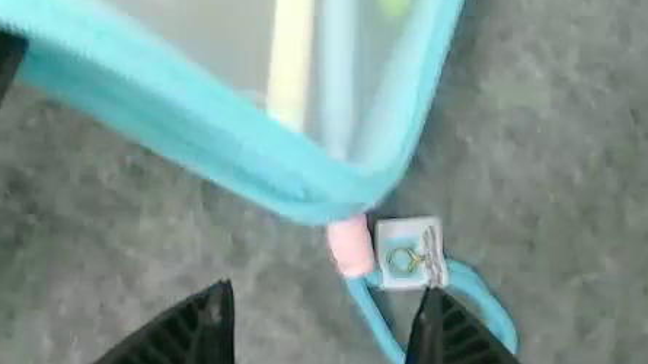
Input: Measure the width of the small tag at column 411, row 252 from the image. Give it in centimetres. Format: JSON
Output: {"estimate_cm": 2.7}
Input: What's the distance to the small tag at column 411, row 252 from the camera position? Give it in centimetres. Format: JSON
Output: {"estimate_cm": 27.6}
